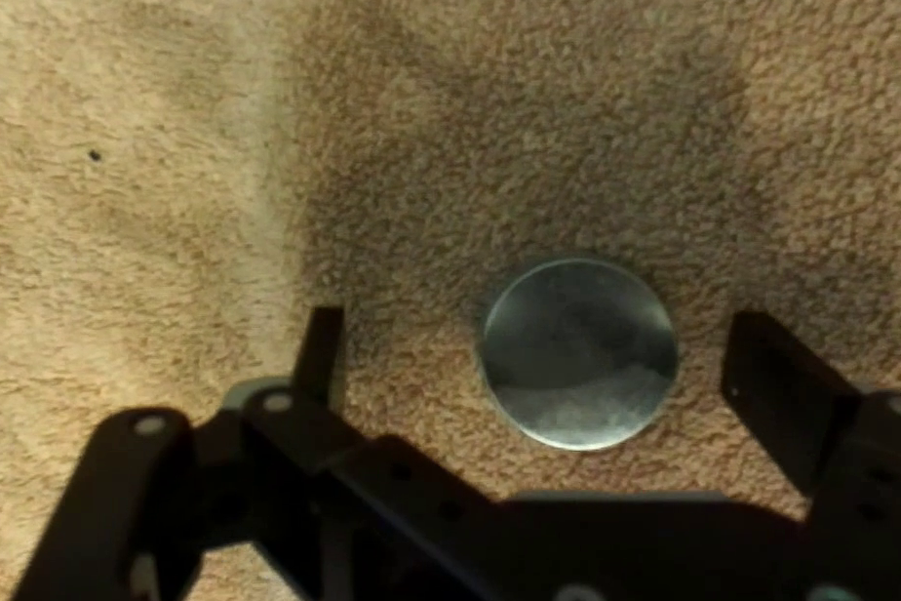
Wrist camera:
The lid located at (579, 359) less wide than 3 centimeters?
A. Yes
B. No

B.

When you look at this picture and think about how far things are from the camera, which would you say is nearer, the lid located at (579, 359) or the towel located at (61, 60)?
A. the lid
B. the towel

A.

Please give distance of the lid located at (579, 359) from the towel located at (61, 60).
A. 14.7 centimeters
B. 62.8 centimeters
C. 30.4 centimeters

A.

